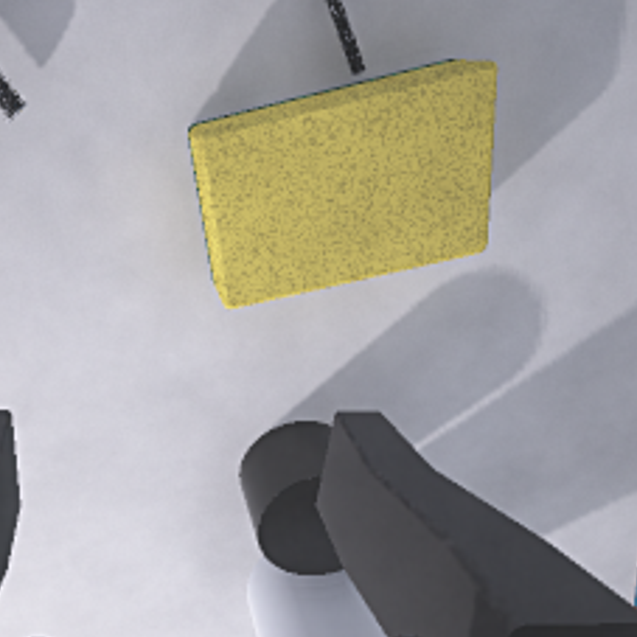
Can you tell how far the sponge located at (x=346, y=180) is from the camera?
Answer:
It's roughly 23.1 cm from the lens.
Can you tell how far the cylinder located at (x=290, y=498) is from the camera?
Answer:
It's roughly 25.9 cm from the lens.
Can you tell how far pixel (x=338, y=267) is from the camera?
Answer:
It's roughly 24.2 cm from the lens.
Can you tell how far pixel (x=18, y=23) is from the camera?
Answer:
It's roughly 20.5 cm from the lens.
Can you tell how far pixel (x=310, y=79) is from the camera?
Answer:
It's roughly 24.3 cm from the lens.
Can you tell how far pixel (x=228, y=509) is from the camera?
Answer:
It's roughly 30.5 cm from the lens.
